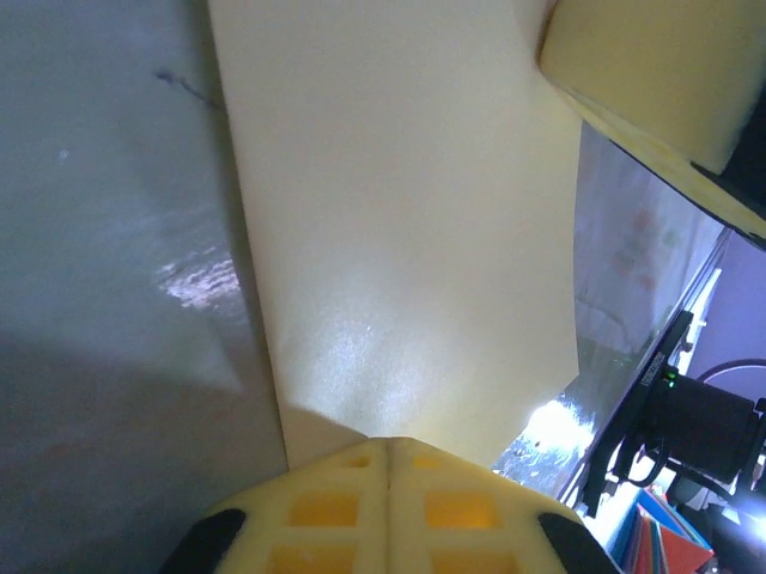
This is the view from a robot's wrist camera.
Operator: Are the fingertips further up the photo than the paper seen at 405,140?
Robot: No
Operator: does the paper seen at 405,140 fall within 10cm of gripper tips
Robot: Yes
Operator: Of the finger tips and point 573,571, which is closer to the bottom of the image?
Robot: Point 573,571
